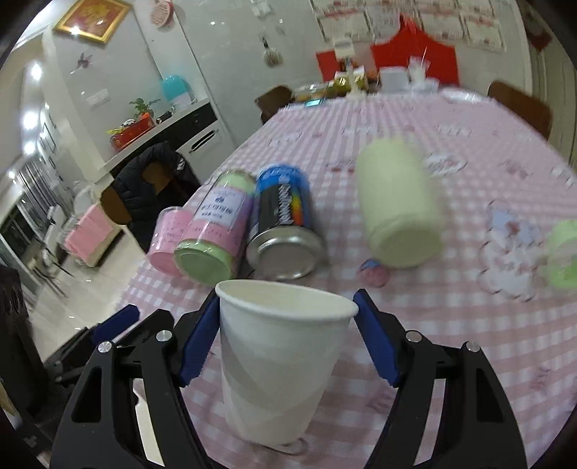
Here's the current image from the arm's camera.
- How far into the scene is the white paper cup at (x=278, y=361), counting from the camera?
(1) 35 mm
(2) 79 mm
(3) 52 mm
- (2)
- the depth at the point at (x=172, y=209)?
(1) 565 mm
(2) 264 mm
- (2)
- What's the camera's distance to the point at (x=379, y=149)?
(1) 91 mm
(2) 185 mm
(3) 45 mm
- (2)
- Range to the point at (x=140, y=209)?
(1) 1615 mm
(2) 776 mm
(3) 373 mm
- (2)
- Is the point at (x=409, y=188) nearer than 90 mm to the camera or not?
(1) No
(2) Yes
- (1)
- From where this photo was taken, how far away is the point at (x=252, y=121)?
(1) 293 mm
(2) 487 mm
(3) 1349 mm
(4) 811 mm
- (3)
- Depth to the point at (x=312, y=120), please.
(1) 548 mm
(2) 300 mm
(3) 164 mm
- (1)
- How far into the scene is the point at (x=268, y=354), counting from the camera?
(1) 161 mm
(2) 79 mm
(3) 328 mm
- (2)
